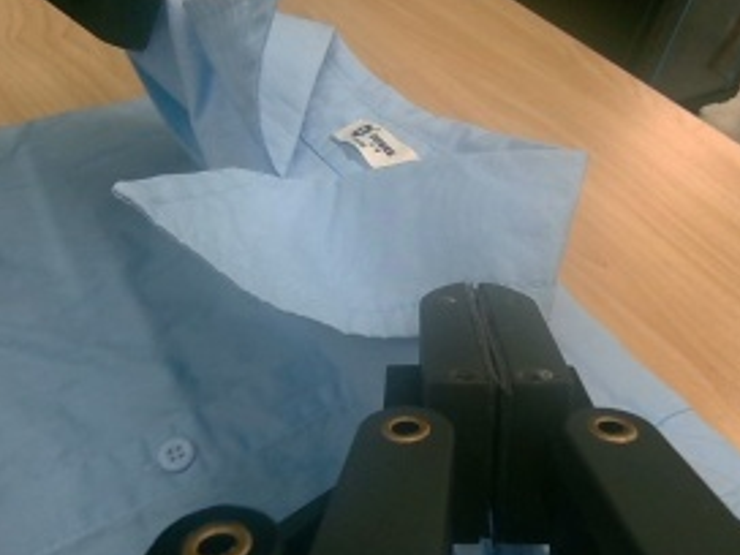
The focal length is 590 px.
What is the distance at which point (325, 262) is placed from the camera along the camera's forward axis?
0.149m

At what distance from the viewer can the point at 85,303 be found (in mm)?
237

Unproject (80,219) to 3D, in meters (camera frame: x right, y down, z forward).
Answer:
(-0.124, -0.025, 0.267)

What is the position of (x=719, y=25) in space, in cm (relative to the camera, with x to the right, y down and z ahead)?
(85.8, -61.9, 139.2)

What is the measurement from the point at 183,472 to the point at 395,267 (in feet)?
0.352

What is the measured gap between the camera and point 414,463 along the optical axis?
0.062 meters

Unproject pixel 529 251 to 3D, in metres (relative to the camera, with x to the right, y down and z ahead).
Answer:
(0.036, -0.006, 0.131)

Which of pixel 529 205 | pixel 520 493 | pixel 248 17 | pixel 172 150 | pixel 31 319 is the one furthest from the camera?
pixel 172 150

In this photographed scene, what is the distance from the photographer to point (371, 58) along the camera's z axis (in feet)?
1.358

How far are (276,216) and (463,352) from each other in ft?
0.314

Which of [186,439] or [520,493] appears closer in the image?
[520,493]

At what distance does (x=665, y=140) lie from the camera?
37.7cm

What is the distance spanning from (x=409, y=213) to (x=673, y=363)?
16.7 centimetres

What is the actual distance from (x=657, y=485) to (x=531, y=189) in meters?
0.093

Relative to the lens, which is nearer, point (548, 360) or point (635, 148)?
point (548, 360)

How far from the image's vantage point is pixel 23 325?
0.227 m

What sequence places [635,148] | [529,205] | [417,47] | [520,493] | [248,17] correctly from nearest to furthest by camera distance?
[520,493], [529,205], [248,17], [635,148], [417,47]

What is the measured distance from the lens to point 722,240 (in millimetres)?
309

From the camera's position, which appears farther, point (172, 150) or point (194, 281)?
point (172, 150)

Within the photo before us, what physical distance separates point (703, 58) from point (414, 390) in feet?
5.596

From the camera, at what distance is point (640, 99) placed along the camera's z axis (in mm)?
415

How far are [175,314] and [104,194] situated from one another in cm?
8.0

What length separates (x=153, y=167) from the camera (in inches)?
11.64
